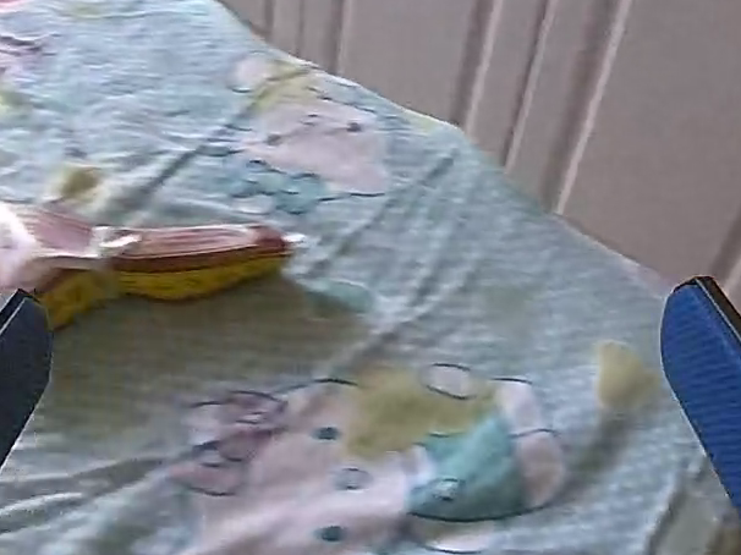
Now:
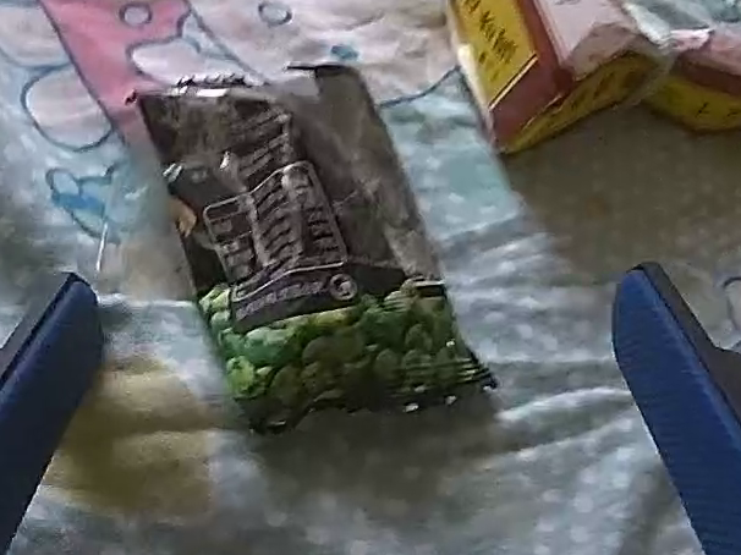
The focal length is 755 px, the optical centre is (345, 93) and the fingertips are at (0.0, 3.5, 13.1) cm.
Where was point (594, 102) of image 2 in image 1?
[77, 305]
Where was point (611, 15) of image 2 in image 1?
[37, 250]
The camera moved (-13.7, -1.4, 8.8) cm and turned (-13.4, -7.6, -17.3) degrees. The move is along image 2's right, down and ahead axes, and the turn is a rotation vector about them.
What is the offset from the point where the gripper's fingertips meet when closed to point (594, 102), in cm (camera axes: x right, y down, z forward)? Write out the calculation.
Same point in image 1: (77, 305)
Lens distortion: too large to triangulate
Depth ≈ 17.7 cm
Right of the camera ≈ 6.1 cm
Down from the camera ≈ 0.2 cm
From the fingertips = (right, down, depth) - fingertips = (6.1, 0.2, 17.7) - (0.0, 3.5, 13.1) = (6.1, -3.3, 4.6) cm
Between the fingers? no
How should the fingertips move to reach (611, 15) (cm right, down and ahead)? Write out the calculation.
Same point in image 1: (37, 250)
Lens distortion: too large to triangulate
Depth ≈ 16.7 cm
Right of the camera ≈ 6.2 cm
Down from the camera ≈ -1.8 cm
From the fingertips = (right, down, depth) - fingertips = (6.2, -1.8, 16.7) - (0.0, 3.5, 13.1) = (6.2, -5.3, 3.6) cm
Between the fingers? no
